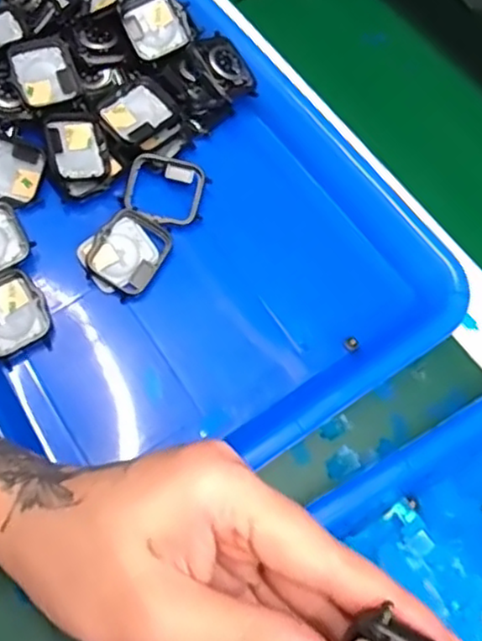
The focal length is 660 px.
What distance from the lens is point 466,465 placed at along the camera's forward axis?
35.8 centimetres

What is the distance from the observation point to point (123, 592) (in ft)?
0.71

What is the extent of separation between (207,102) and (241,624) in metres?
0.28

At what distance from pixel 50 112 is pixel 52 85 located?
0.062 ft

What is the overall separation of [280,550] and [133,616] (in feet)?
0.16

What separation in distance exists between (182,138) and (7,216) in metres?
0.12

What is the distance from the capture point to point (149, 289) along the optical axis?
1.192 ft

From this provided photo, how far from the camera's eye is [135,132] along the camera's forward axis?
36.9cm

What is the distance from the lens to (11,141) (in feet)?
1.19

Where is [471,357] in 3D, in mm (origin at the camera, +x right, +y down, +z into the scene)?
(117, 15, 383)

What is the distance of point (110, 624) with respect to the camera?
221 mm

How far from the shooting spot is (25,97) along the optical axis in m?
0.35

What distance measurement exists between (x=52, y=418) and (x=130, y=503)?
0.14 metres

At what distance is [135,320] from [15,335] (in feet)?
0.21

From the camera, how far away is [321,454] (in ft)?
1.17

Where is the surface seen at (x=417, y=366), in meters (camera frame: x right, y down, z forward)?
(0.089, 0.020, 0.379)

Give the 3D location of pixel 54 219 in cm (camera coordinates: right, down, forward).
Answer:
(-11.0, -6.0, 36.9)

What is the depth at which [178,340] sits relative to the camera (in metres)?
0.36
